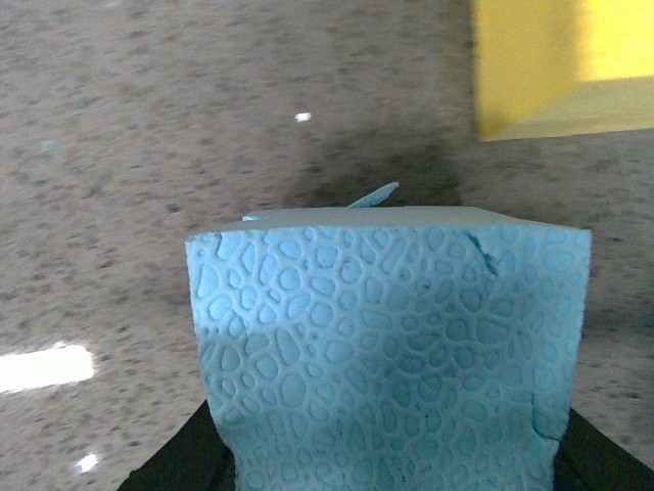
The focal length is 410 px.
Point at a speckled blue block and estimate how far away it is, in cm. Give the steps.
Location: (386, 350)
Edges: (199, 348), (576, 348)
Size in the image = 576 - 199 = 377 px
Actual size ≈ 6.0 cm
Depth = focal length × actual size / size in the image = 410 × 6.0 / 377 = 6.5 cm
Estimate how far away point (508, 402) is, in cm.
6.4
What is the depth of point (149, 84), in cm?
12.6
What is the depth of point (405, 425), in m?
0.065
